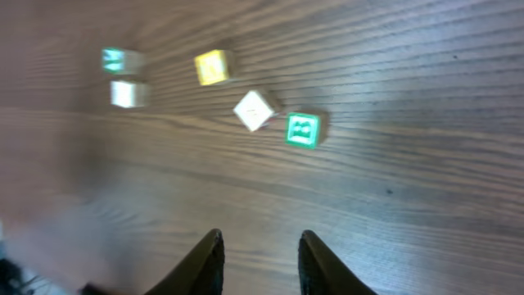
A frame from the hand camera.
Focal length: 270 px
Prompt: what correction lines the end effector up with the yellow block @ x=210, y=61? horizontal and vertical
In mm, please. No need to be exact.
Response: Left: 51 mm; up: 38 mm.

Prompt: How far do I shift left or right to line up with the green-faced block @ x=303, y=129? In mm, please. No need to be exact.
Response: Right: 38 mm.

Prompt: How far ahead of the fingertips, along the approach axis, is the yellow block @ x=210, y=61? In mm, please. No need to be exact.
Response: 205 mm.

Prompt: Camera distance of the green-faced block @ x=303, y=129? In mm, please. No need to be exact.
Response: 238 mm.

